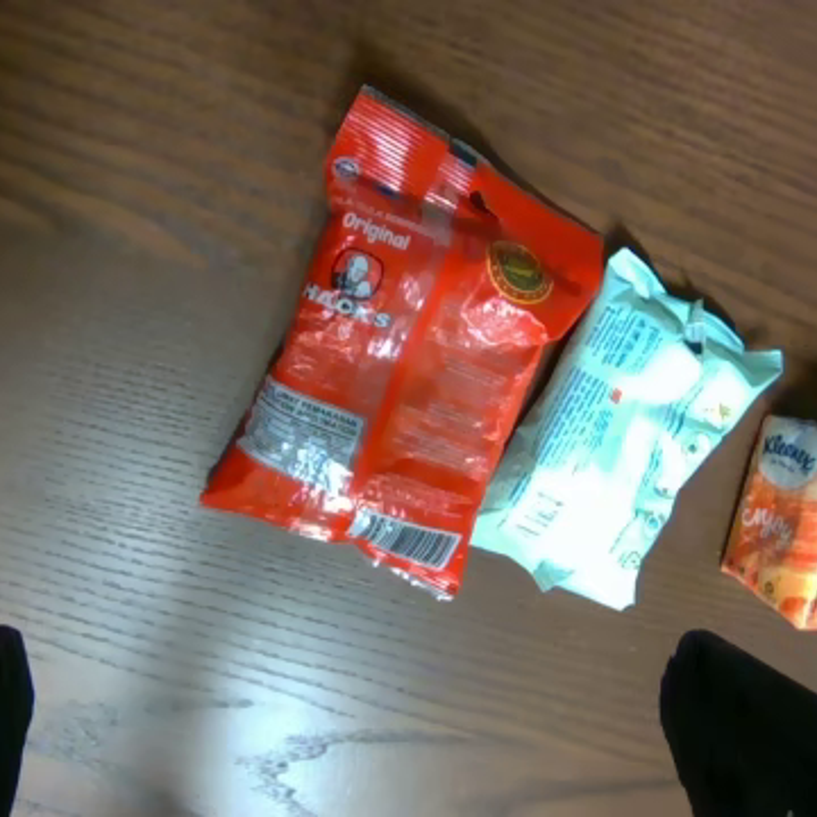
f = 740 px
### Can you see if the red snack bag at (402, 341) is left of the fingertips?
no

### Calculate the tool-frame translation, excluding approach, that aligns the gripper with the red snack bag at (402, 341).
It's 2.3 centimetres right and 2.3 centimetres down.

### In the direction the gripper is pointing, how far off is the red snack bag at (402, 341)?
17.8 centimetres from the fingertips.

